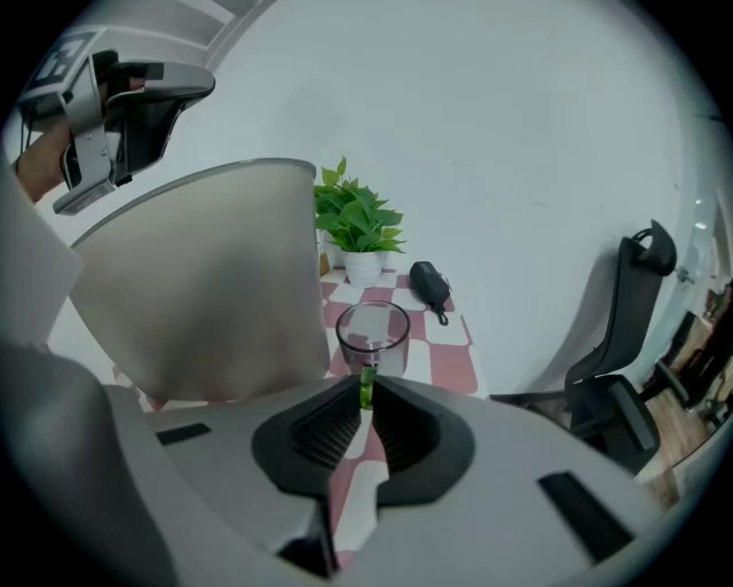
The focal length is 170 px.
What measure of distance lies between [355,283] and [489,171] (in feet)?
1.499

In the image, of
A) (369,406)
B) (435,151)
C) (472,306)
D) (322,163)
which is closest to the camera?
(369,406)

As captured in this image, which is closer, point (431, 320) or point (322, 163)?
point (431, 320)

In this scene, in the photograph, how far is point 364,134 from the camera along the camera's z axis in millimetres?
357

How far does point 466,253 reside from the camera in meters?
0.452

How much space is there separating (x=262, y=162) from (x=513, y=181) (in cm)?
55.0

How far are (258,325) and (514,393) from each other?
3.841 feet

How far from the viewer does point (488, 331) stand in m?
0.550

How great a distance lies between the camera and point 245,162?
74mm

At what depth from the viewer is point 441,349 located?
0.838 ft

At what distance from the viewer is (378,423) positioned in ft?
0.308

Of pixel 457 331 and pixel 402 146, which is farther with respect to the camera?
pixel 402 146

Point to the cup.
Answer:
(372, 333)

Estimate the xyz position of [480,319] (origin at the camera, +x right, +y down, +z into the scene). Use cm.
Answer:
(38.7, 10.2, 53.5)

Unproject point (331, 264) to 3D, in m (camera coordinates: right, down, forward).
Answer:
(-0.123, -0.085, 0.557)

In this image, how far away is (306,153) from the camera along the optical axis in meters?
0.403

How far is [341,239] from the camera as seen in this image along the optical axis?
37.0 cm

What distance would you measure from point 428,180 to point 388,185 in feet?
0.345
